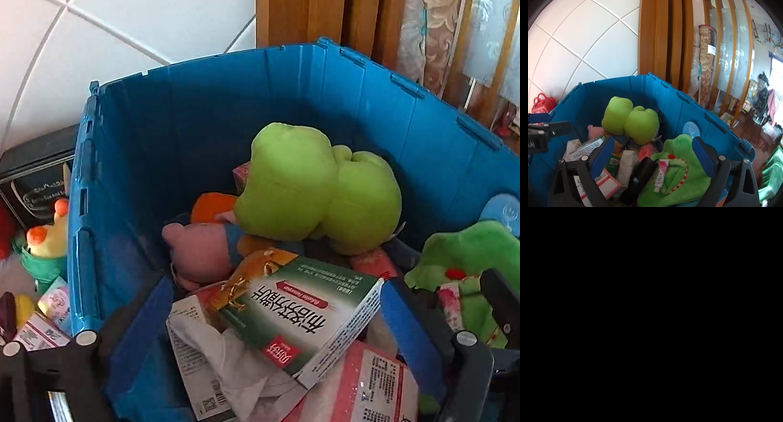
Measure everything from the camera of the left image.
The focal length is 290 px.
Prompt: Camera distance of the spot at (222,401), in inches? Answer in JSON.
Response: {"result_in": 6.5}

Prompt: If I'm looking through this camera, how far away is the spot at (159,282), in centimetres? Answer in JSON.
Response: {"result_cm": 10.4}

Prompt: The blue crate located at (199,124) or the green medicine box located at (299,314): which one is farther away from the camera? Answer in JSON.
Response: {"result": "blue crate"}

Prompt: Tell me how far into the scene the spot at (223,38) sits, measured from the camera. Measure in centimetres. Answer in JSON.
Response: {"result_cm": 62.8}

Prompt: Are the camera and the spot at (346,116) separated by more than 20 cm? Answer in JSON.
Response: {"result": true}

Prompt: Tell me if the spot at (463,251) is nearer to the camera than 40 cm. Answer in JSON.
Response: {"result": true}

